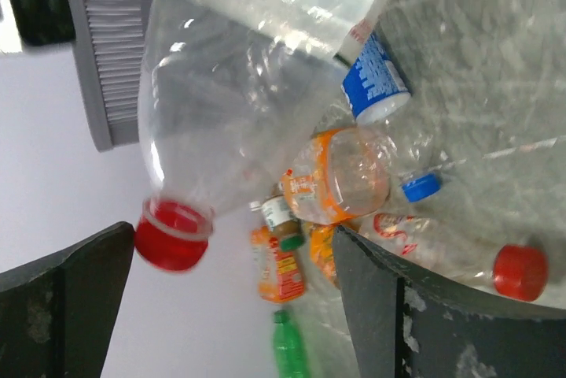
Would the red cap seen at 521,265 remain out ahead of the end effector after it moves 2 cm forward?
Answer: Yes.
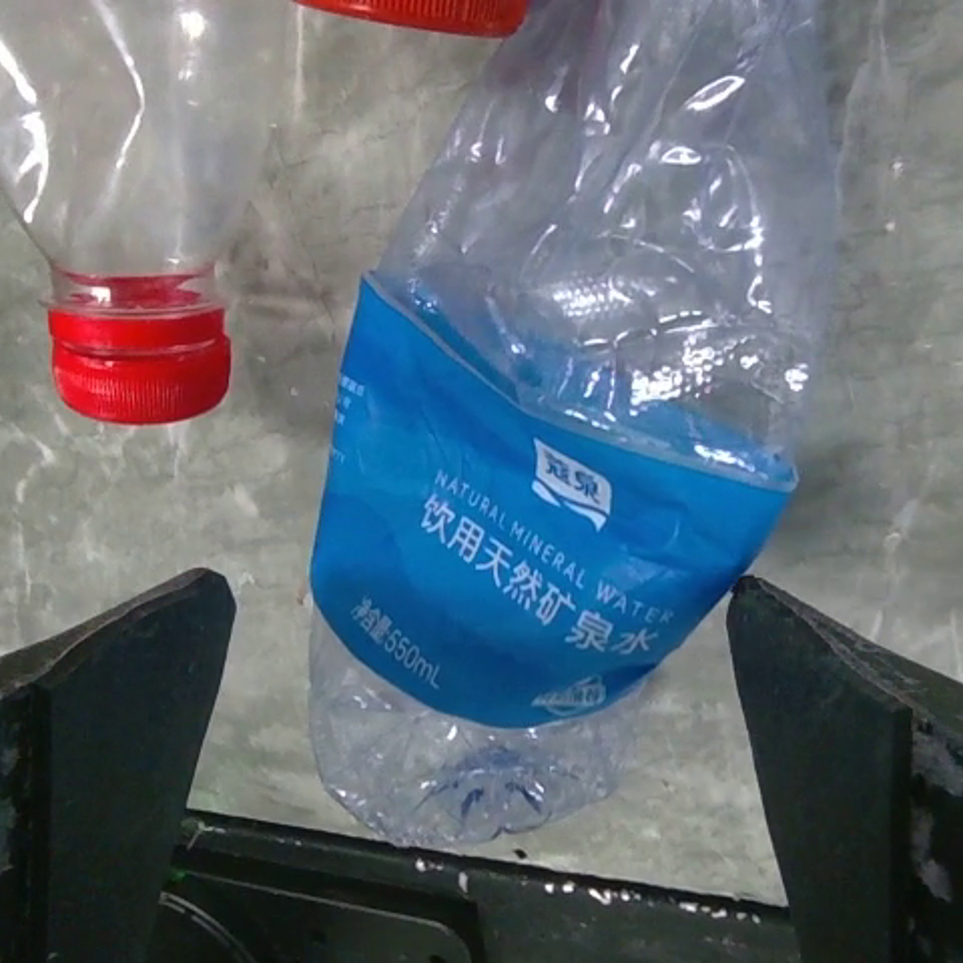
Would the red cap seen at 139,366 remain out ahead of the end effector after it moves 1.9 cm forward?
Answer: Yes.
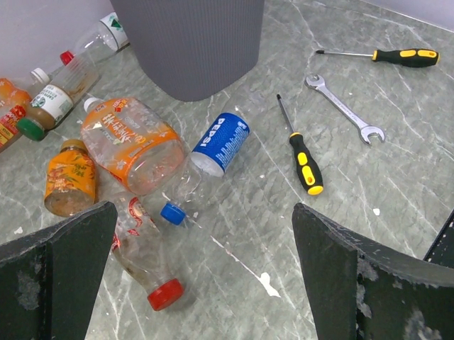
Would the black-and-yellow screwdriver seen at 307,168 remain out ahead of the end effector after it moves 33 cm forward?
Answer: No.
